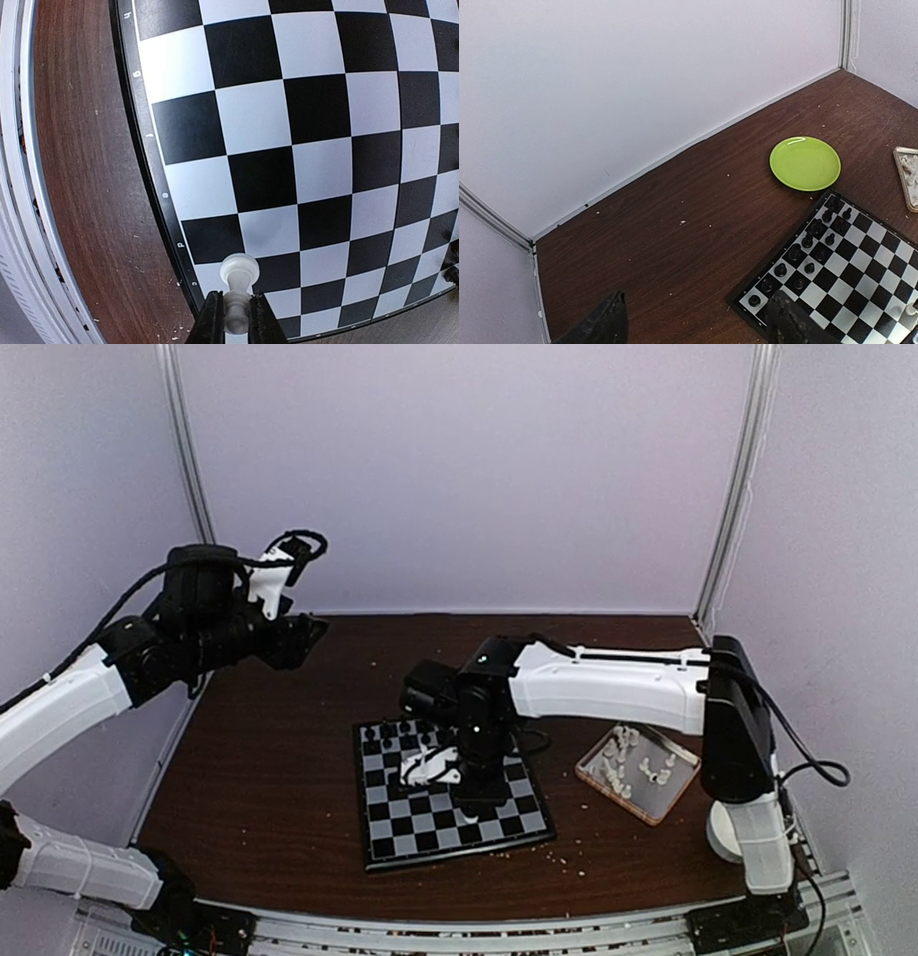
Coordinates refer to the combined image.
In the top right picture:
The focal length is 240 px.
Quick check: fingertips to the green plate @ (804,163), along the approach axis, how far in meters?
Roughly 0.381 m.
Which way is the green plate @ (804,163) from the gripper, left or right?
Right, I think.
